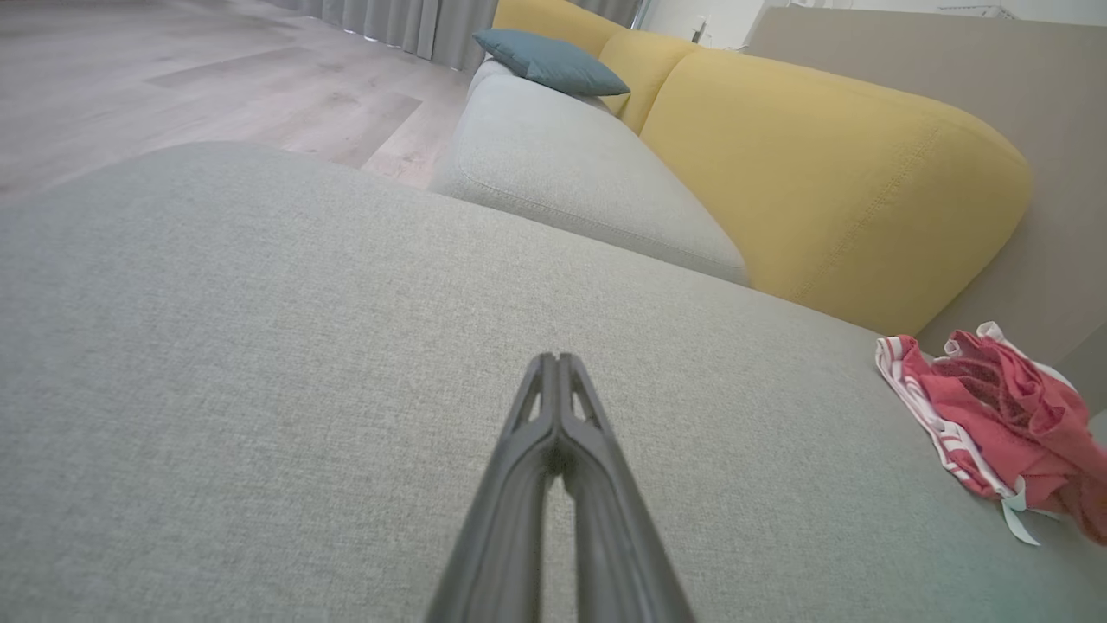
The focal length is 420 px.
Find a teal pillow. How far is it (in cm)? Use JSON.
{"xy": [543, 59], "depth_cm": 148.6}
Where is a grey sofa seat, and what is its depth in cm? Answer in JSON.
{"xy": [282, 317], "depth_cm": 22.1}
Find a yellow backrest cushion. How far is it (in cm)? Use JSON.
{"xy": [859, 184], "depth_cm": 62.8}
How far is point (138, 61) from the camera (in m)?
1.32
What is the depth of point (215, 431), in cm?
16.7
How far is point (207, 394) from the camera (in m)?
0.18
